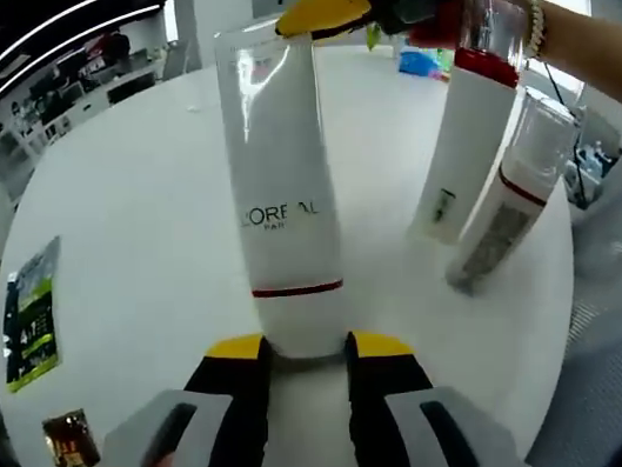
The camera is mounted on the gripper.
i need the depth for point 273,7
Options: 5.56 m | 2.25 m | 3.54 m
2.25 m
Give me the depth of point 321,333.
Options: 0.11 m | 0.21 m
0.11 m
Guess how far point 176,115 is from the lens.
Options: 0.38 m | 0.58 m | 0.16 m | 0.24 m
0.38 m
